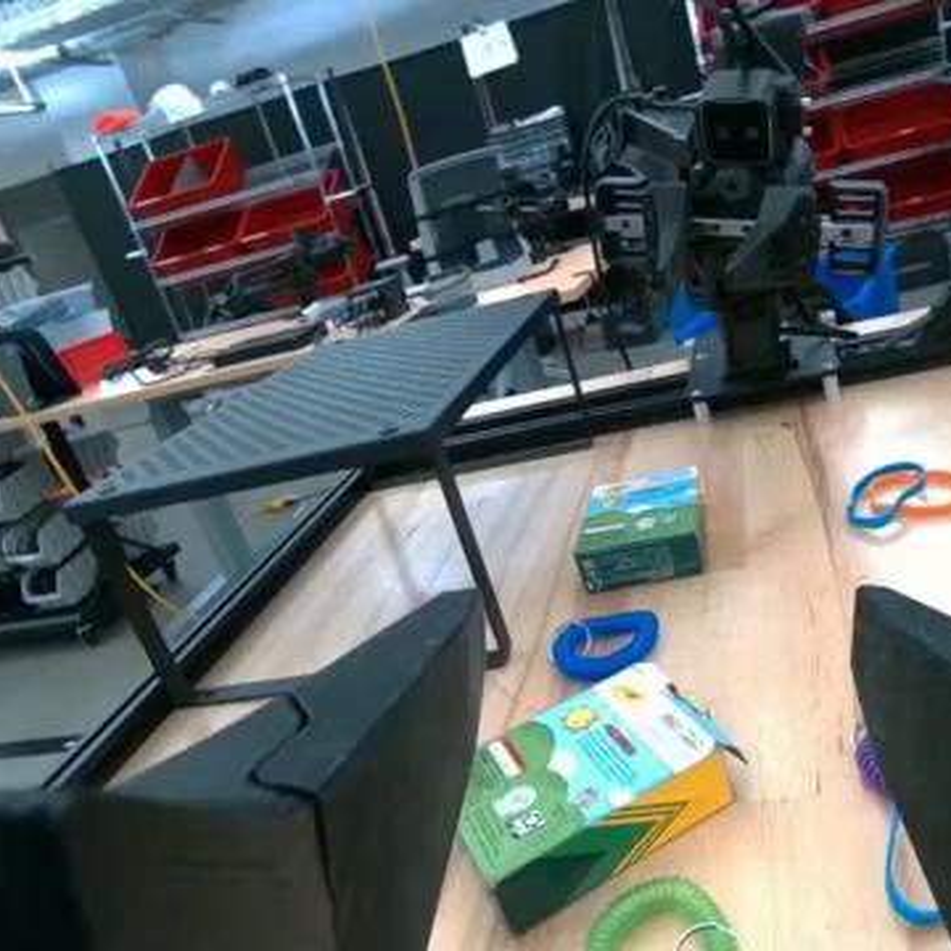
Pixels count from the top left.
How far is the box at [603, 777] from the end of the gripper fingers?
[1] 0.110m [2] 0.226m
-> 2
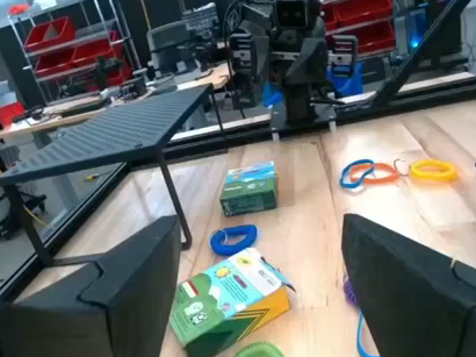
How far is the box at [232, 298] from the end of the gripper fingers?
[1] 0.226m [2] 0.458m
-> 1
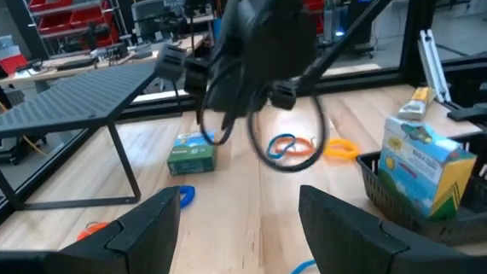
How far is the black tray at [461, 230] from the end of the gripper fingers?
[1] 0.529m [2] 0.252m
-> 2
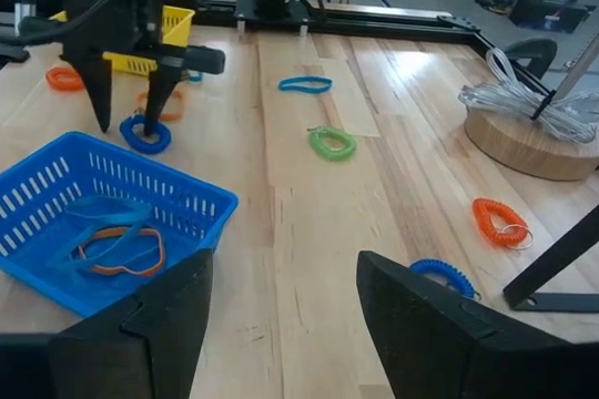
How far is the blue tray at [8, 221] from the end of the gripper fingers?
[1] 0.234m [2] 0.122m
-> 1
